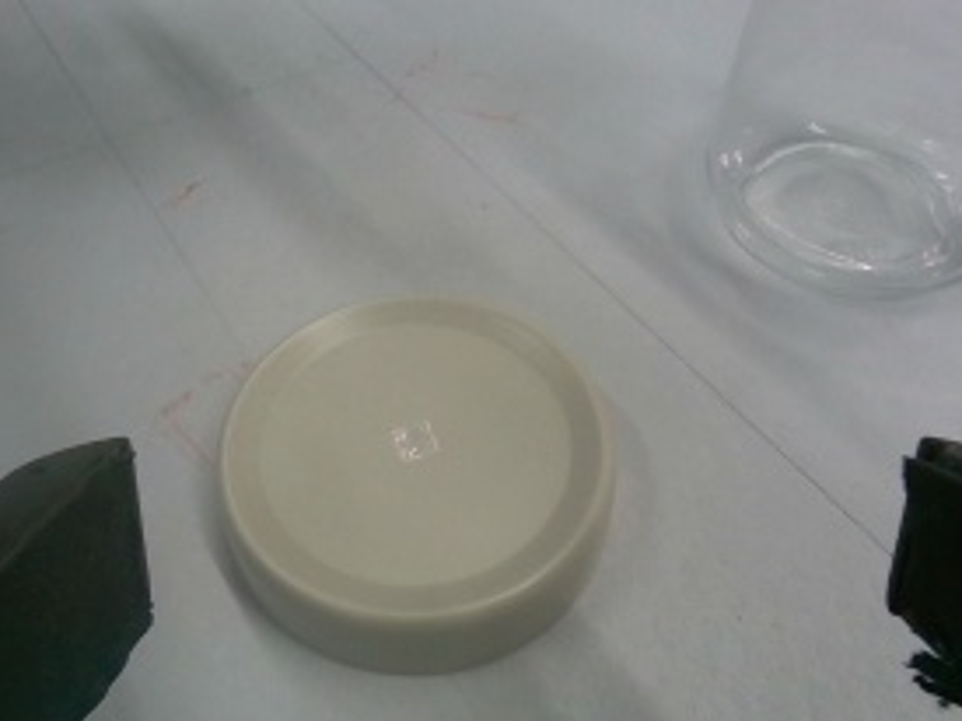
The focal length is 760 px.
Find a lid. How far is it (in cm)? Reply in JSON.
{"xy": [418, 442], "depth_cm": 15.6}
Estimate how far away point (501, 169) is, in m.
0.236
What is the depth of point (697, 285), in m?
0.207
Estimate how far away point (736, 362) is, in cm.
19.1
